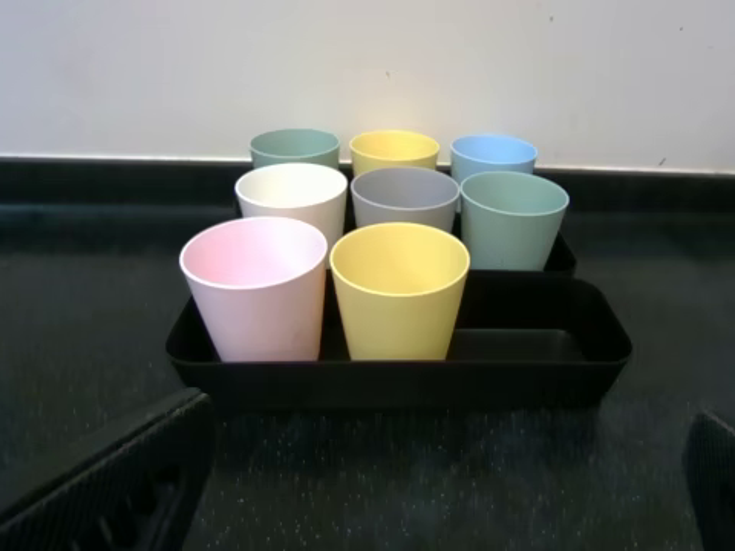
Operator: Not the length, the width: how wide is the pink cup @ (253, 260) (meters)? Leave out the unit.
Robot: 0.065
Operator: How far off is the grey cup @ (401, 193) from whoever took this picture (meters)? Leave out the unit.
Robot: 0.364
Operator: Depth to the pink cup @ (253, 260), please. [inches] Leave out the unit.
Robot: 11.7
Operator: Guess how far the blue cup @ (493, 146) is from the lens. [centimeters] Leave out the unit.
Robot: 44.7
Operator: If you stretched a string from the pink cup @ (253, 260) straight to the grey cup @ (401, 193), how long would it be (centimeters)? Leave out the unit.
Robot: 12.1
